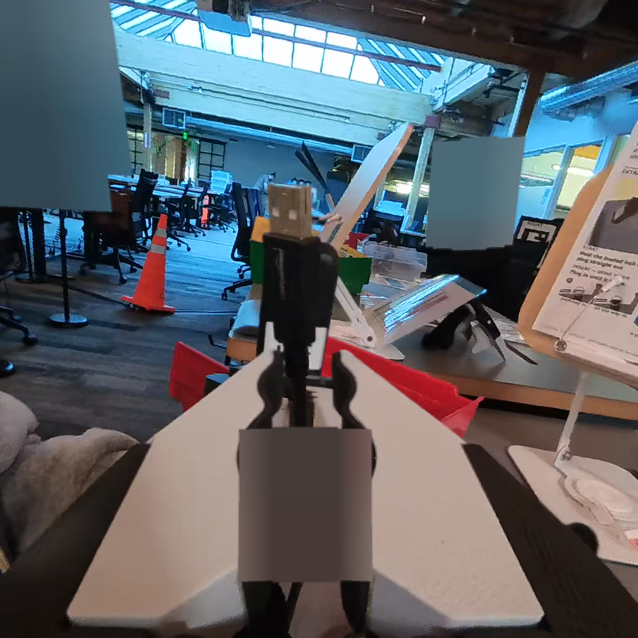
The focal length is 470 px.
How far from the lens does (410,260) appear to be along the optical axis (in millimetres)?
2048

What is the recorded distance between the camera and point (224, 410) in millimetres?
103

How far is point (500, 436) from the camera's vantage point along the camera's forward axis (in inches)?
26.31

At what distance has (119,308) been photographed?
359.7cm

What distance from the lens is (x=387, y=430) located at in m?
0.097

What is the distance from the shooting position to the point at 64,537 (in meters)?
0.070

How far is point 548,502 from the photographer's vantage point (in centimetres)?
50.2
